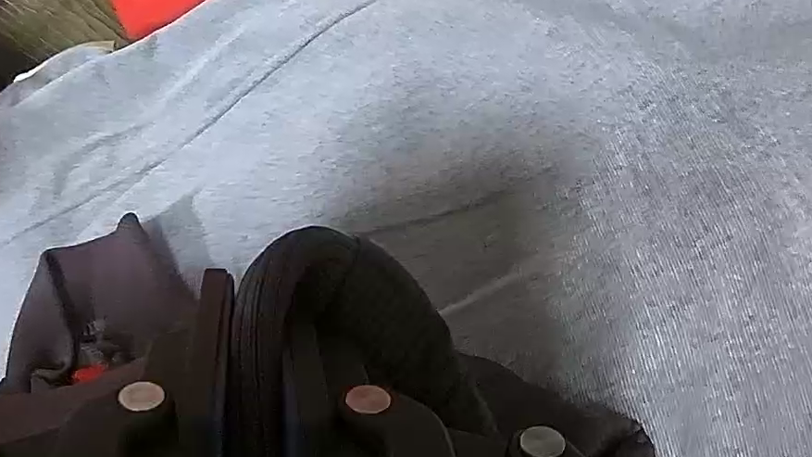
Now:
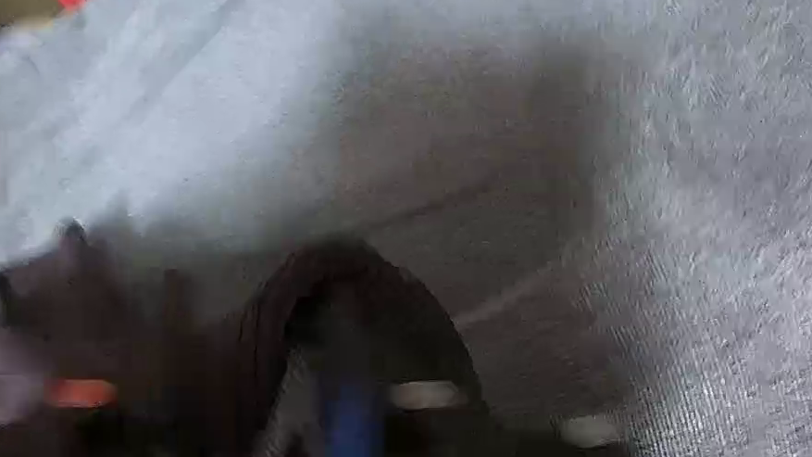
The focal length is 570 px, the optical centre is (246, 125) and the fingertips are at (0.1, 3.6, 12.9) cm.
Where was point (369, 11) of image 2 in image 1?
[422, 67]
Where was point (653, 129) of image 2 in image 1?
[621, 159]
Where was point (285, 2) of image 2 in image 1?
[351, 53]
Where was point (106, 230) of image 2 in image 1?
[168, 228]
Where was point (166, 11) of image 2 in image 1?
[238, 50]
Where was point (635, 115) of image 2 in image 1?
[609, 150]
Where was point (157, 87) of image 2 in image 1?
[224, 112]
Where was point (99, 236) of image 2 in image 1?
[161, 233]
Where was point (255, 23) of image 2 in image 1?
[322, 68]
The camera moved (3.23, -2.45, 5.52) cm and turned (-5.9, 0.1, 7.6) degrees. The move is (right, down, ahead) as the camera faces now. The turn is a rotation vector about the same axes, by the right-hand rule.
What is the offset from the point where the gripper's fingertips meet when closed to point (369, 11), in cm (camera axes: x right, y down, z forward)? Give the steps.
In image 1: (422, 67)
Lens distortion: small
Without the rotation = (422, 67) rotated by (5.9, -0.1, -7.6) degrees = (411, -16)
Parallax in x = 411 − 369 = 42 px
Pixels from centre = 411 − 246 = 165 px
Depth = (focal length × move right − pixels from centre × move ahead) / parallax = (570 × 3.23 − 165 × 5.52) / 42 = (1841.1 − 910.8) / 42 = 930.3 / 42 = 22.1 cm
Right of the camera ≈ 4.9 cm
Down from the camera ≈ -4.6 cm
Offset = (right, down, depth) − fingertips = (4.9, -4.6, 22.1) − (0.1, 3.6, 12.9) = (4.8, -8.2, 9.2) cm
Between the fingers? no
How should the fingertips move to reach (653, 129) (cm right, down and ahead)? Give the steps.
In image 1: (621, 159)
Lens distortion: large, but it has little effect on this depth
Without the rotation = (621, 159) rotated by (5.9, -0.1, -7.6) degrees = (618, 50)
Parallax in y = 50 − 129 = -79 px
Pixels from centre = 50 − 125 = -75 px
Depth = (focal length × move down − pixels from centre × move ahead) / parallax = (570 × (-2.45) − (-75) × 5.52) / (-79) = (-1396.5 − (-414)) / (-79) = -982.5 / (-79) = 12.4 cm
Right of the camera ≈ 10.9 cm
Down from the camera ≈ 0.1 cm
Offset = (right, down, depth) − fingertips = (10.9, 0.1, 12.4) − (0.1, 3.6, 12.9) = (10.8, -3.5, -0.5) cm
Between the fingers? no
